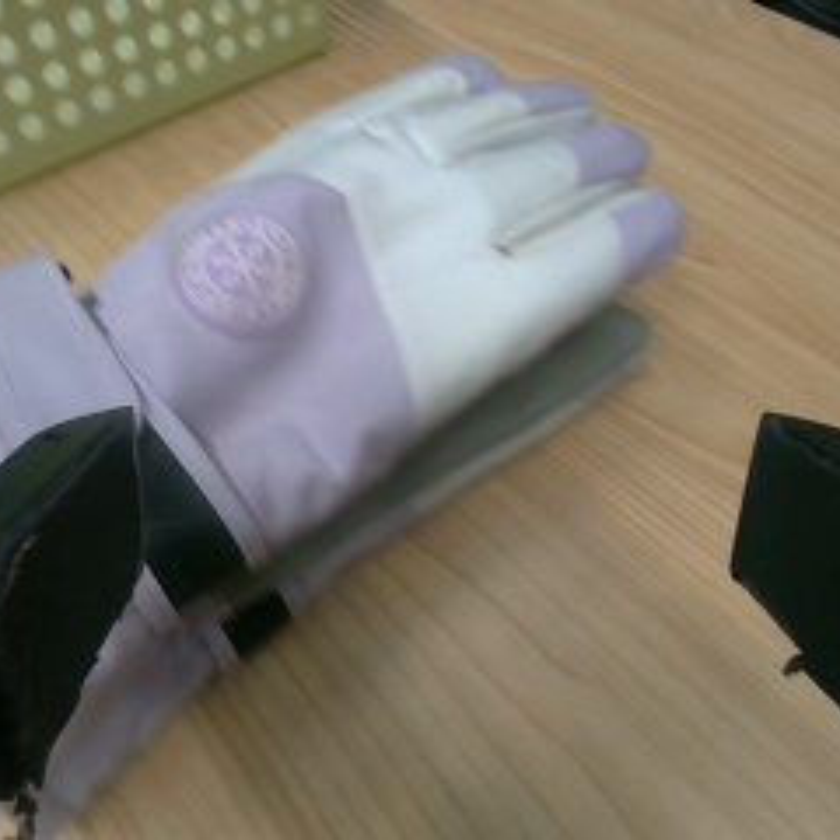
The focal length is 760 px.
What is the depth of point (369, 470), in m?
0.161
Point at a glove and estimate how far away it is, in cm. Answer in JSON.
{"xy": [376, 271], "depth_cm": 17.8}
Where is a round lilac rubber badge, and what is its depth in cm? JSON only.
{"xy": [236, 278], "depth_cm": 16.4}
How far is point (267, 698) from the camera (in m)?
0.188
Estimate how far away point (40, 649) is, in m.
0.071
